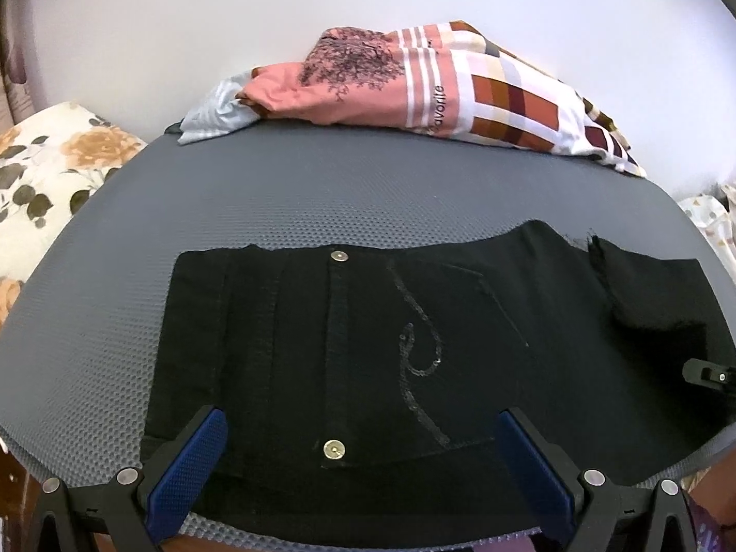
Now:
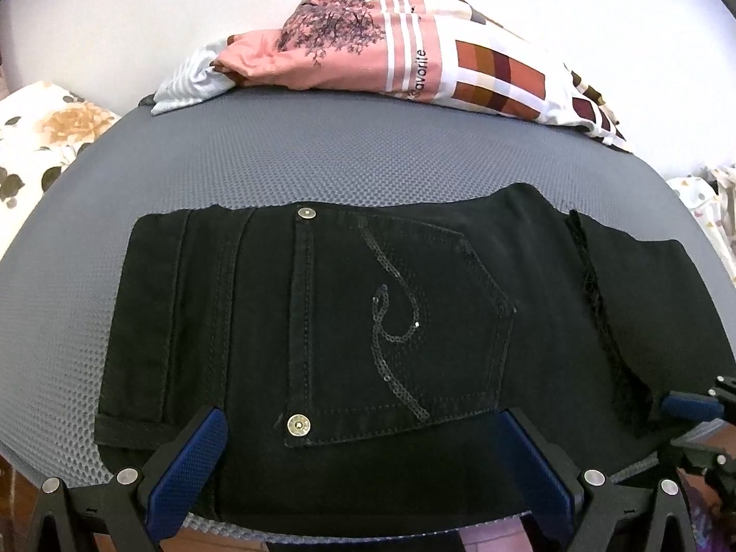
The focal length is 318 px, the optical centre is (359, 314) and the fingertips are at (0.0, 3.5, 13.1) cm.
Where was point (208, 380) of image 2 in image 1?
[252, 408]
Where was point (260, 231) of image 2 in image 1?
[297, 272]
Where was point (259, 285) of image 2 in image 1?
[297, 322]
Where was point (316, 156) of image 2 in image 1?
[341, 193]
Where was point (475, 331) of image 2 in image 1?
[492, 364]
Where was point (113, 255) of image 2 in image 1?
[149, 282]
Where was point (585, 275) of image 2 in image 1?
[600, 303]
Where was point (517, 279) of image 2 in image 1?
[531, 314]
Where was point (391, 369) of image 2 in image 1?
[416, 399]
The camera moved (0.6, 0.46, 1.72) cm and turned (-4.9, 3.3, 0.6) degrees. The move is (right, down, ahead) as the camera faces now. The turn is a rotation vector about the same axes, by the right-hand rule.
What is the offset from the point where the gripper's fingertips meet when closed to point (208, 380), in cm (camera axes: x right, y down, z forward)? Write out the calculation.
Match in image 1: (252, 408)
Lens distortion: too large to triangulate
Depth: about 12.5 cm
Right of the camera: about -6.6 cm
Down from the camera: about 2.9 cm
From the fingertips = (right, down, depth) - fingertips = (-6.6, 2.9, 12.5) - (0.0, 3.5, 13.1) = (-6.6, -0.6, -0.6) cm
If I closed now, would that point be between the fingertips? no
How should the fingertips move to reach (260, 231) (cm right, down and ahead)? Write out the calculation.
Match in image 1: (297, 272)
Lens distortion: too large to triangulate
Depth: about 15.9 cm
Right of the camera: about -5.3 cm
Down from the camera: about -4.4 cm
From the fingertips = (right, down, depth) - fingertips = (-5.3, -4.4, 15.9) - (0.0, 3.5, 13.1) = (-5.3, -7.9, 2.8) cm
If I closed now, would that point be between the fingertips? no
